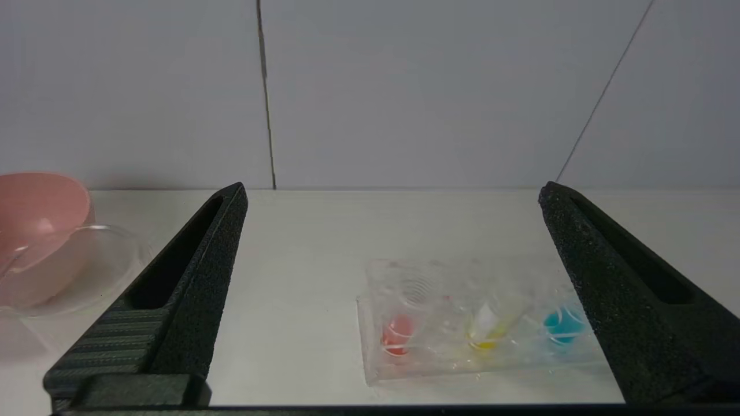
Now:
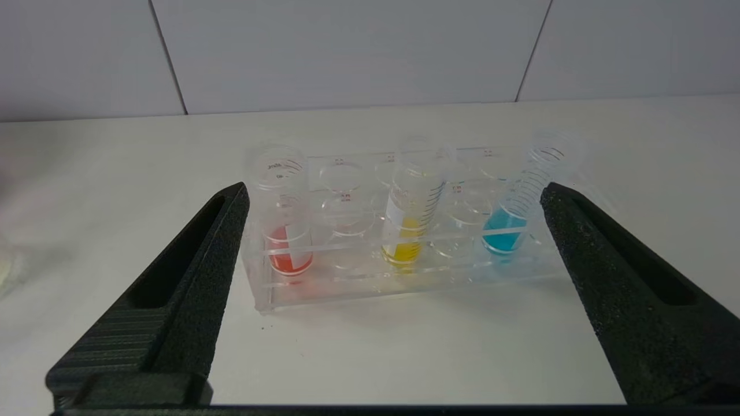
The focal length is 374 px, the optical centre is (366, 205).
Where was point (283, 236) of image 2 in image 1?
[399, 328]
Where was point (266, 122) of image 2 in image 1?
[350, 203]
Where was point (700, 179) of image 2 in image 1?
[731, 279]
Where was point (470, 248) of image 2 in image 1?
[536, 337]
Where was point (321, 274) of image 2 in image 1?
[417, 355]
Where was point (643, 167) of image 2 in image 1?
[678, 264]
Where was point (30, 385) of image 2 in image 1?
out of view
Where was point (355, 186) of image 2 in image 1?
[433, 271]
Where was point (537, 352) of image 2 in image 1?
out of view
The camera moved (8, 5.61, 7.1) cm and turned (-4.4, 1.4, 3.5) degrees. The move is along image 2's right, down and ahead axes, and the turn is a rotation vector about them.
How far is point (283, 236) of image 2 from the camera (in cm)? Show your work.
In image 1: (399, 328)
Lens distortion: small
Without the rotation = (399, 328) rotated by (4.4, -1.4, -3.5) degrees = (396, 295)
Parallax in x = 396 - 283 = 113 px
Pixels from centre = 396 - 366 = 30 px
Depth = (focal length * move right - pixels from centre * move ahead) / parallax = (374 * 8 - 30 * 7.1) / 113 = (2992 - 213) / 113 = 2779 / 113 = 24.6 cm
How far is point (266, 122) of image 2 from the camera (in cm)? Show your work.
In image 1: (350, 203)
Lens distortion: small
Without the rotation = (350, 203) rotated by (4.4, -1.4, -3.5) degrees = (340, 175)
Parallax in x = 340 - 266 = 74 px
Pixels from centre = 340 - 366 = -26 px
Depth = (focal length * move right - pixels from centre * move ahead) / parallax = (374 * 8 - (-26) * 7.1) / 74 = (2992 - (-184.6)) / 74 = 3176.6 / 74 = 42.9 cm
